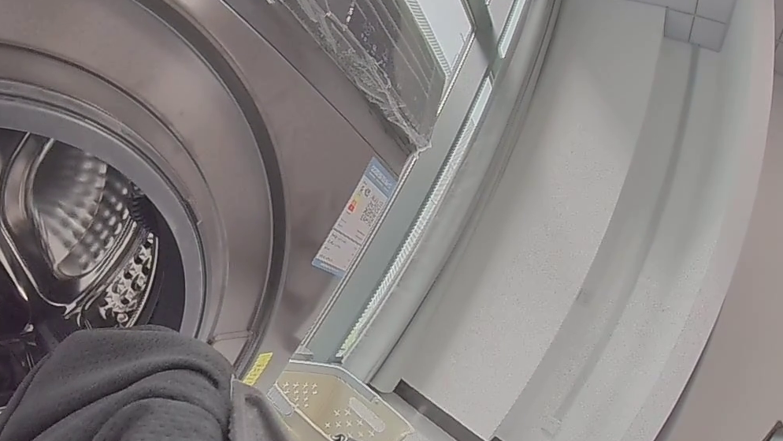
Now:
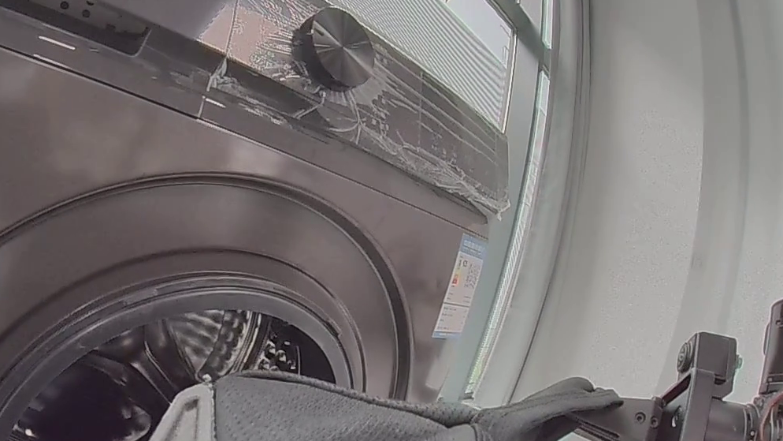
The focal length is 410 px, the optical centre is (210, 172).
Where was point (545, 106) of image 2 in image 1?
[481, 109]
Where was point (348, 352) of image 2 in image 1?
[207, 253]
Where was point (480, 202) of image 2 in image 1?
[400, 127]
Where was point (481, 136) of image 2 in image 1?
[419, 57]
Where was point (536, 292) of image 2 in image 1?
[425, 278]
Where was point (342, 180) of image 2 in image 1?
[242, 24]
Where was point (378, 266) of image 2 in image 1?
[265, 154]
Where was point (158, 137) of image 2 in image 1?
out of view
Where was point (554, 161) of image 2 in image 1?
[474, 162]
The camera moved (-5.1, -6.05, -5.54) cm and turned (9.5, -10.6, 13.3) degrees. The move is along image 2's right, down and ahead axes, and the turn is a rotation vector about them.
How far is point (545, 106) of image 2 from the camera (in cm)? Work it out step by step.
Match in image 1: (481, 109)
Lens distortion: too large to triangulate
Estimated depth ≈ 185.2 cm
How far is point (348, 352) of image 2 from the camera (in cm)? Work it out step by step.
Match in image 1: (207, 253)
Lens distortion: too large to triangulate
Estimated depth ≈ 32.2 cm
